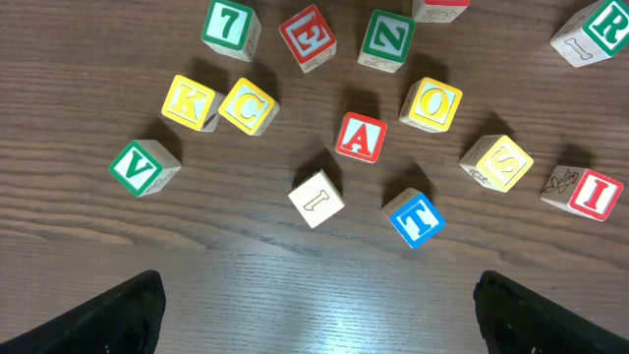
Are my jaws positioned on the left of the wooden cube at 580,191? (Y/N)
Y
Look at the block at 144,166: is the wooden cube at 580,191 to its left or its right in the photo?
right
